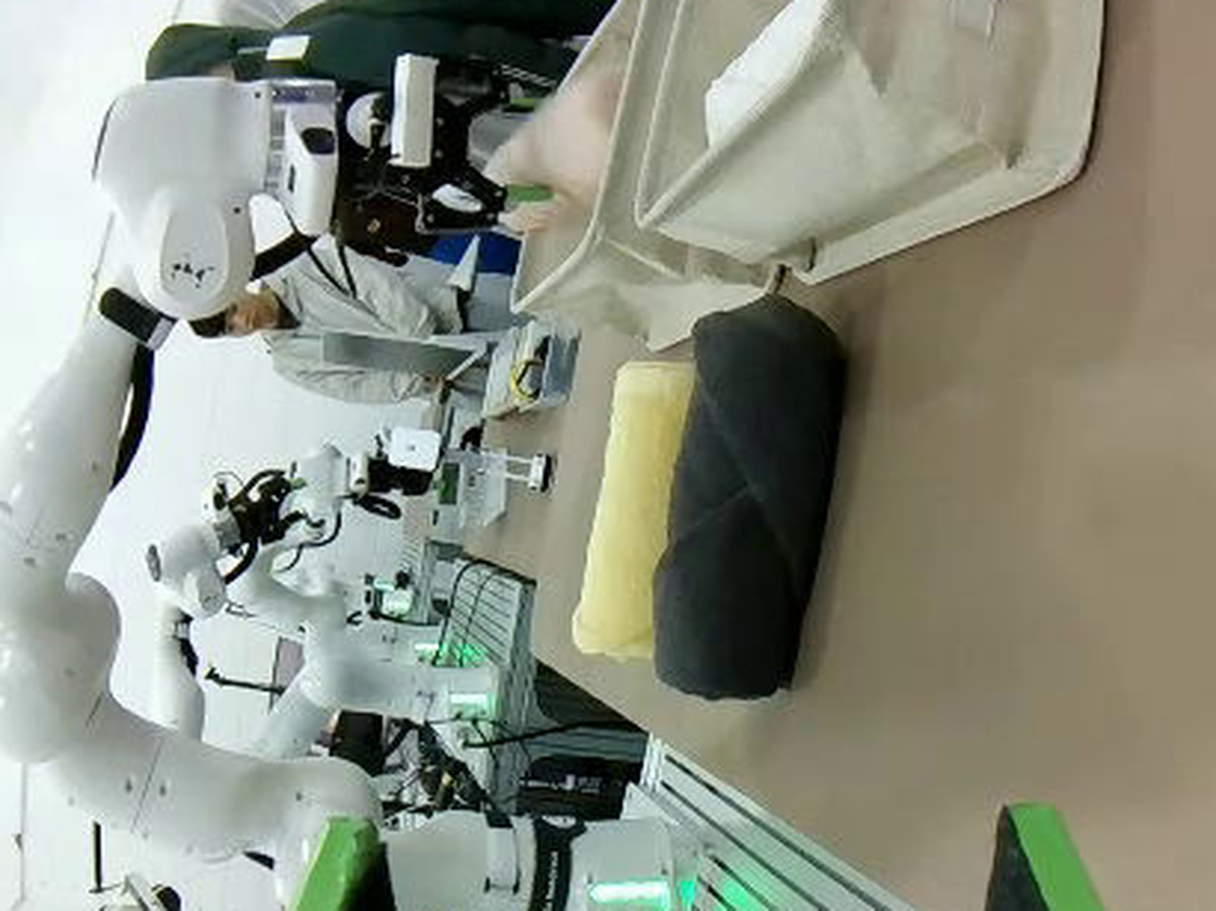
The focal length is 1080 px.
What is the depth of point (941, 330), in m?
0.512
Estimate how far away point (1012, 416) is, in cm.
44.9
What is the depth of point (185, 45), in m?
1.852
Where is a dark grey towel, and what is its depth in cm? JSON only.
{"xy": [754, 461], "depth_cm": 56.2}
